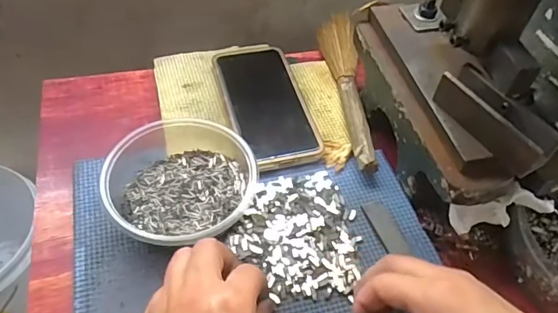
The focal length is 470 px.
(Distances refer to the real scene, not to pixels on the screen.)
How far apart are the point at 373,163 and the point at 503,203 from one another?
0.11 meters

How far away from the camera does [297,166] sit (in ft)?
1.40

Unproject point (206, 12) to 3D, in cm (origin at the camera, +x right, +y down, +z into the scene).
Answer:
(-10.1, -20.2, 65.7)

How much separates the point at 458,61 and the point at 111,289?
336 millimetres

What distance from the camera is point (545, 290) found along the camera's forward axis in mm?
347

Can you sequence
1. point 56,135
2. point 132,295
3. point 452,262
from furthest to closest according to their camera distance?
1. point 56,135
2. point 452,262
3. point 132,295

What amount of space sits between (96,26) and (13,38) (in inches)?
5.01

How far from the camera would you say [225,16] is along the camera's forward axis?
663 millimetres

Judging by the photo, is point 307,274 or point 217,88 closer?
point 307,274

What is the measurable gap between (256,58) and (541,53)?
0.892 feet

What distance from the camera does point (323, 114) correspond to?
0.47m

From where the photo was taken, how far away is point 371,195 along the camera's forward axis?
0.41 m

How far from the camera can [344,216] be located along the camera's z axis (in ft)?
1.28

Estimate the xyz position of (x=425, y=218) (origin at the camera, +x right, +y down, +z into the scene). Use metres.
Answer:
(0.125, 0.053, 0.401)

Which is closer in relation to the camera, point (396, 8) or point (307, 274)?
point (307, 274)

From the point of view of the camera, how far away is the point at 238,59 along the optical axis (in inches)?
19.78

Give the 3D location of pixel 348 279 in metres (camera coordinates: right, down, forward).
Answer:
(0.052, 0.092, 0.352)

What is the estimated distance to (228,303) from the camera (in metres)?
0.26

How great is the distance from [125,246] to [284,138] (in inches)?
6.51

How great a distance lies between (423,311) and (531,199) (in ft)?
0.49

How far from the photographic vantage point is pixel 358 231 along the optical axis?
1.255ft

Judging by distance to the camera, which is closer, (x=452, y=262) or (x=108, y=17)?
(x=452, y=262)

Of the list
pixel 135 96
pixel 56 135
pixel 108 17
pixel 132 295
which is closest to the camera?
pixel 132 295
